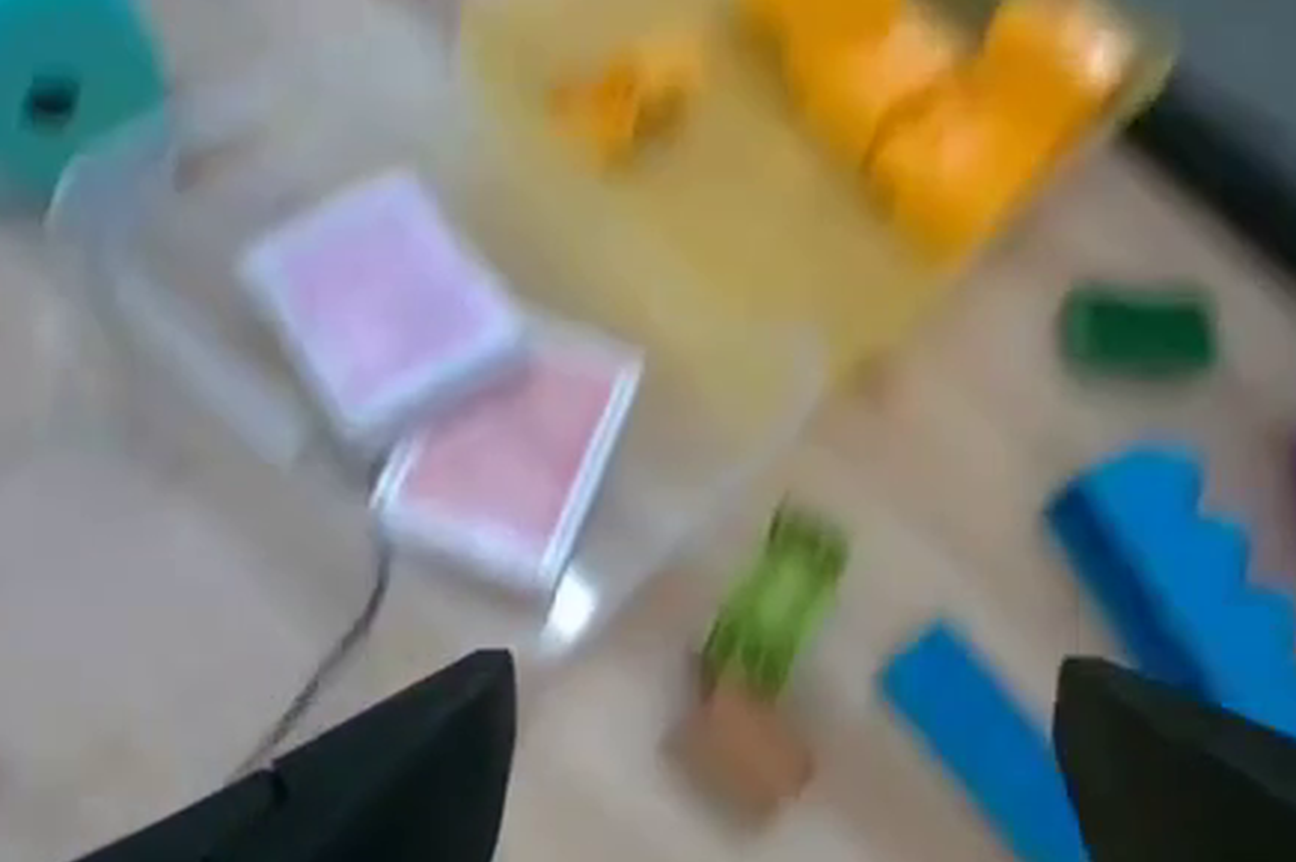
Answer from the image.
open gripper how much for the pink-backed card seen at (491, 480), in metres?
It measures about 0.056 m.

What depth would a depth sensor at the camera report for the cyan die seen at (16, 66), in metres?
Around 0.304 m.

